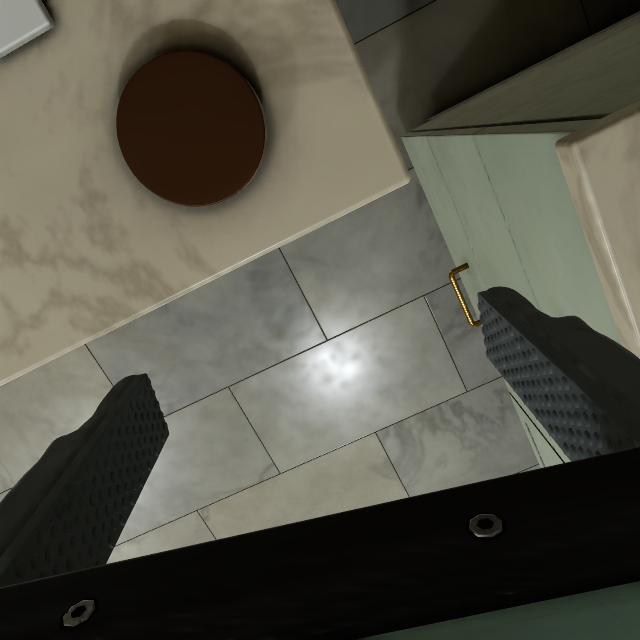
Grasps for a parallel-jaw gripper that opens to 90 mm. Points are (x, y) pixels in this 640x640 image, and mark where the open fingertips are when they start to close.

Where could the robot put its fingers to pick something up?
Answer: [[195, 43], [196, 212]]

